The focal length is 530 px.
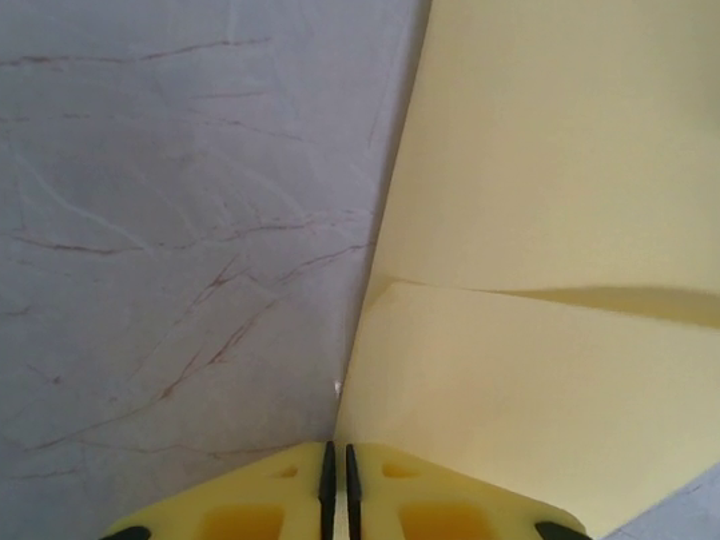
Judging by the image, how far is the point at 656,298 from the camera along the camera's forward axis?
12.2cm

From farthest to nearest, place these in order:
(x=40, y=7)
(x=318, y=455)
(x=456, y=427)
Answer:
(x=456, y=427) → (x=318, y=455) → (x=40, y=7)

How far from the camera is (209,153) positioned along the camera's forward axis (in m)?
0.07

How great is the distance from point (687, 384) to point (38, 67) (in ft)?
0.51

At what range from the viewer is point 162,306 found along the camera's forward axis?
0.242 ft

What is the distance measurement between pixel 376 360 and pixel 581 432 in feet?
0.20

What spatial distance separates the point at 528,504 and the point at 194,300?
0.175 feet

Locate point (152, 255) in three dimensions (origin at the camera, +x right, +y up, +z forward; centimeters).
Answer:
(-2.9, 0.2, 7.1)

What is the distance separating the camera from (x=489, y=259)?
96mm

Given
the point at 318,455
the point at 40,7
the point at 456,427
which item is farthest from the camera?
the point at 456,427

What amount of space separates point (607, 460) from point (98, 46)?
0.455 feet

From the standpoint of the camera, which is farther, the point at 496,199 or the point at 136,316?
the point at 496,199

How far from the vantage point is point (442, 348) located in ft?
0.32

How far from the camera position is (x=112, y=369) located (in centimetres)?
7.3

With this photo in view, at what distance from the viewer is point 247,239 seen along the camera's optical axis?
0.253ft

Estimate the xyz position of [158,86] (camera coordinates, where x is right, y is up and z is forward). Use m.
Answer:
(-0.026, 0.024, 0.067)

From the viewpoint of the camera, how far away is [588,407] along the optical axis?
0.398 ft

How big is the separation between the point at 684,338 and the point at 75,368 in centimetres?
13.4

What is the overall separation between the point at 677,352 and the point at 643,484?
0.04m

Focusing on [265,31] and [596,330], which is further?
[596,330]

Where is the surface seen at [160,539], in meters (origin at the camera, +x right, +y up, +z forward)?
(-0.023, -0.031, 0.060)

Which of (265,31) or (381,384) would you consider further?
(381,384)

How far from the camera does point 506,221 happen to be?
9.5cm
